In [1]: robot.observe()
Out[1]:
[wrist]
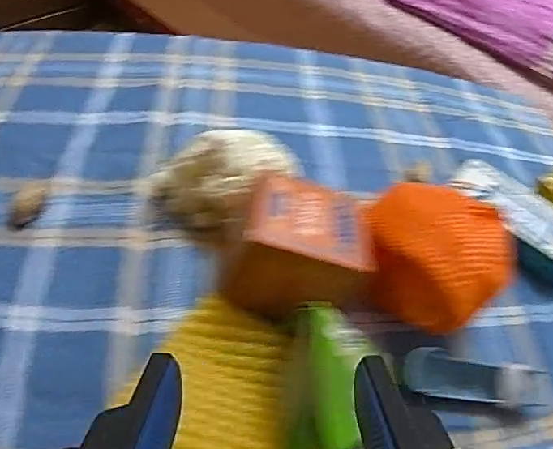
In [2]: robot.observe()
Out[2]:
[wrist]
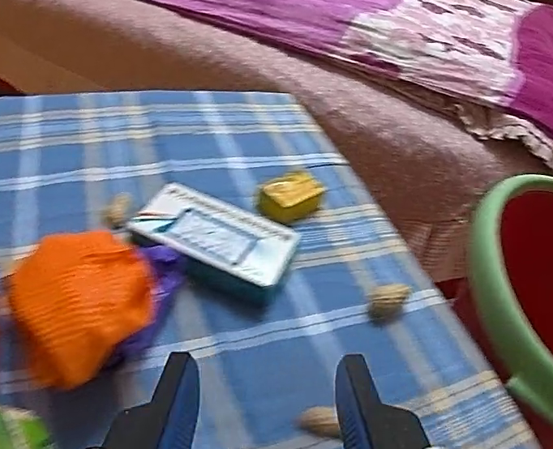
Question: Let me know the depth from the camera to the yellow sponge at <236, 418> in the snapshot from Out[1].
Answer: ~6.3 inches

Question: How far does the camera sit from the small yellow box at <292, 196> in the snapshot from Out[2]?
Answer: ~13.1 inches

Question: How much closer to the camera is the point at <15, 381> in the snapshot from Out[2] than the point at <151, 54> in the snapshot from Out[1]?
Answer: 6.5 inches

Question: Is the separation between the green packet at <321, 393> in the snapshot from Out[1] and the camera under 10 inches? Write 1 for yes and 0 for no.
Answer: 1

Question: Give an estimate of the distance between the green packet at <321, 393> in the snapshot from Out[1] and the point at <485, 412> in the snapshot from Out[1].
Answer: ~3.9 inches

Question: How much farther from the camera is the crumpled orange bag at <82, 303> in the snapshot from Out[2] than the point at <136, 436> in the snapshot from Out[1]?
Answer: 4.0 inches

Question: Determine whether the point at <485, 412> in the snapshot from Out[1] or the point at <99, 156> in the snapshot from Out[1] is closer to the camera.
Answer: The point at <485, 412> in the snapshot from Out[1]

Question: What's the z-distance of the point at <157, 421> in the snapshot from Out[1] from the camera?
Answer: ~3.7 inches

